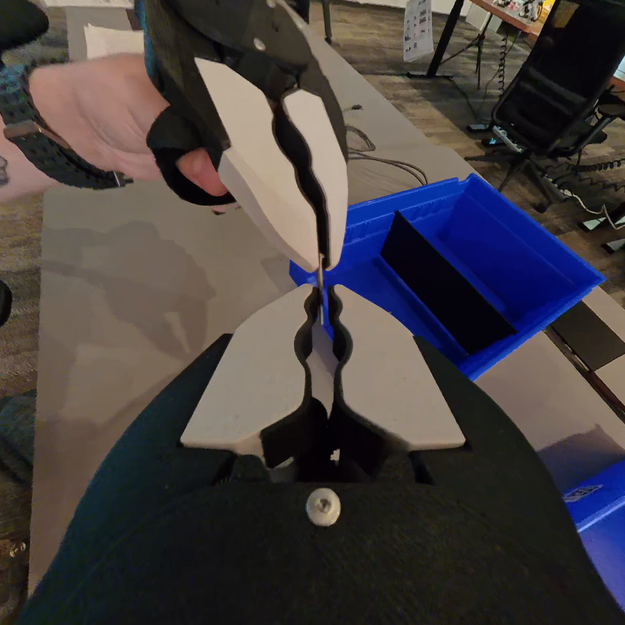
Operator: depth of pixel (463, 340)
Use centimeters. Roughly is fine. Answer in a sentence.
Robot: Looking through the camera, pixel (463, 340) is about 35 centimeters away.
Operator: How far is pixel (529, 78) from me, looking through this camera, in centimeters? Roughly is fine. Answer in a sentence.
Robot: Looking through the camera, pixel (529, 78) is about 154 centimeters away.
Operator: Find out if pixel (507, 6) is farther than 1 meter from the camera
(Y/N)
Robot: Y.
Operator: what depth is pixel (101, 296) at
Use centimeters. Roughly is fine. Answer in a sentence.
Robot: Measured from the camera, pixel (101, 296) is 33 centimeters away.
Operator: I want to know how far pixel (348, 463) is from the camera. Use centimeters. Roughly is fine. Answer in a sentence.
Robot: Pixel (348, 463) sits 27 centimeters from the camera.
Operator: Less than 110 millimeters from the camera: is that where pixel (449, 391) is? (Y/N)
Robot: Y.
